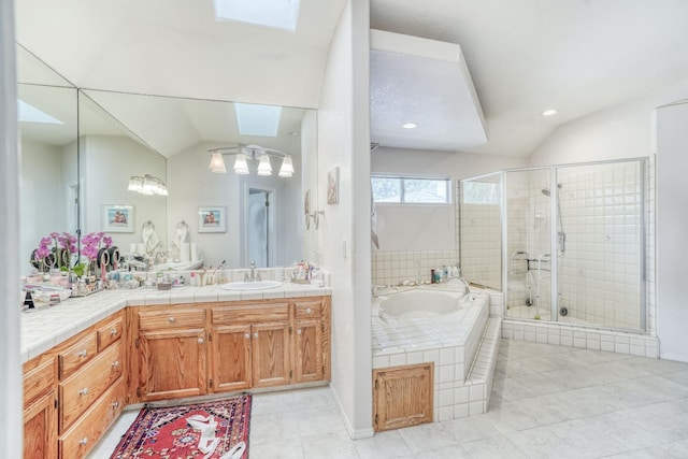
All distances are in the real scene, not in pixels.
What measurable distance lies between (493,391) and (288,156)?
2.75 meters

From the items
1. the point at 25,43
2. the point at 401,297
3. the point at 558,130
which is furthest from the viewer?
the point at 558,130

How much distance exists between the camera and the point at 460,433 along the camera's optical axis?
1983mm

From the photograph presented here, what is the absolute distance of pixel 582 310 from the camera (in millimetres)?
3773

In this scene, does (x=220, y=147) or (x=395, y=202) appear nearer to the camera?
(x=220, y=147)

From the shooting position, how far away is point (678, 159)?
9.66 feet

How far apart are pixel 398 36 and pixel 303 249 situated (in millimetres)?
1963

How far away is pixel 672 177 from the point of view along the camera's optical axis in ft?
9.78

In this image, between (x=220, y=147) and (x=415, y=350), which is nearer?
(x=415, y=350)

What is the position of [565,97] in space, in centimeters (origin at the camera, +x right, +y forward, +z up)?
(248, 343, 147)

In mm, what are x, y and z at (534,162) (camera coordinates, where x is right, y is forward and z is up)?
(2871, 4633, 1003)

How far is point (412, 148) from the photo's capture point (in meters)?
4.20

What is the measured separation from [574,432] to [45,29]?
14.1 ft

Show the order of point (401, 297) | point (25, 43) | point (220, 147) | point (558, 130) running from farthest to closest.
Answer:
point (558, 130), point (401, 297), point (220, 147), point (25, 43)

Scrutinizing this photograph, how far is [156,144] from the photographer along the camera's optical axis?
2779 mm

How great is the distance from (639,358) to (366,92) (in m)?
3.65

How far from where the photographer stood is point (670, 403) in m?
2.27

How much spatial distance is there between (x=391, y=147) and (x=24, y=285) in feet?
12.3

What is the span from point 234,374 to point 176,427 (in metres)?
0.47

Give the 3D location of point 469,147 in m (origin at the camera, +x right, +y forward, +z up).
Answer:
(1.72, 4.22, 1.12)

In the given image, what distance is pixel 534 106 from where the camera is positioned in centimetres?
364

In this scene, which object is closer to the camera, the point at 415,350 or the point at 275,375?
the point at 415,350

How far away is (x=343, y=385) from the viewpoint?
217 cm
